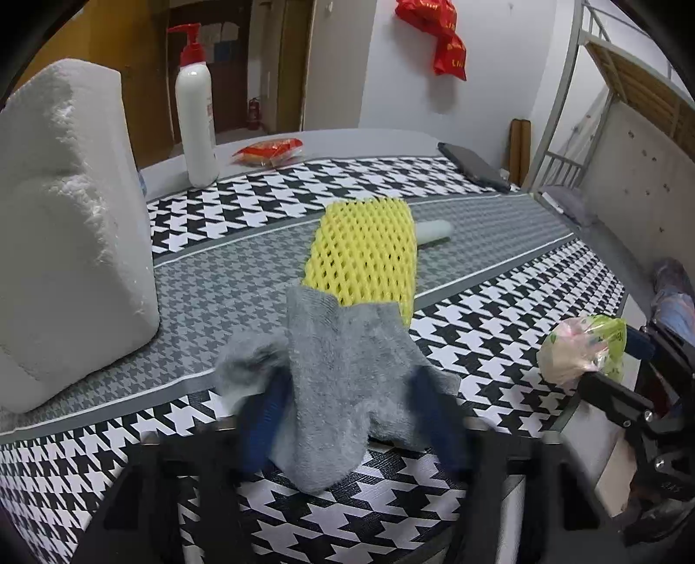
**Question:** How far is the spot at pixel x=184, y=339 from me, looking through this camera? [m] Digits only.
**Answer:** 0.13

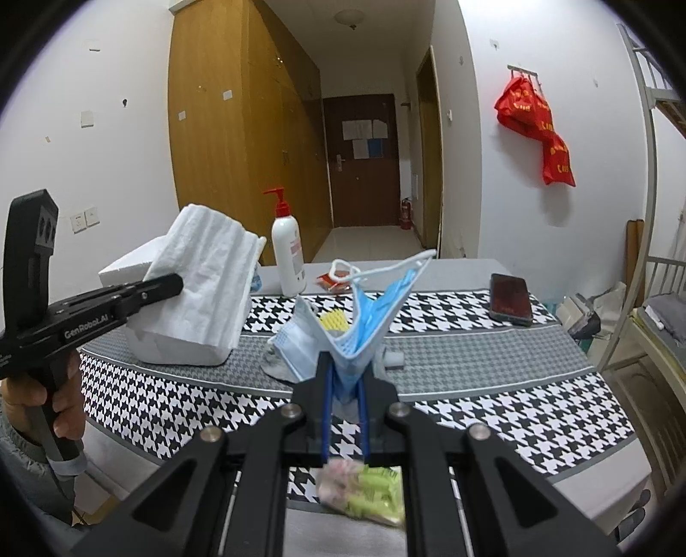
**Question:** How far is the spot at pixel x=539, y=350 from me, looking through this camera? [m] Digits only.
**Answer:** 0.28

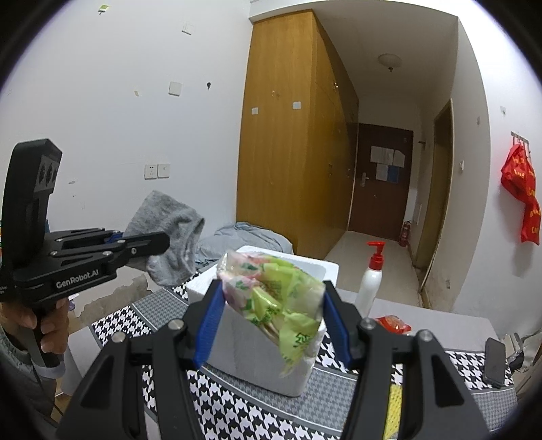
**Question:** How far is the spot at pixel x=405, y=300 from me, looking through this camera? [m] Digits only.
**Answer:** 1.63

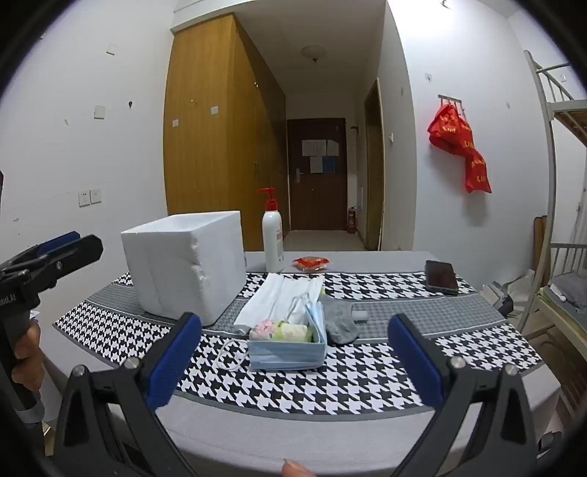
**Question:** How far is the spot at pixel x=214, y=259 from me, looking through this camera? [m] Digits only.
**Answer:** 0.34

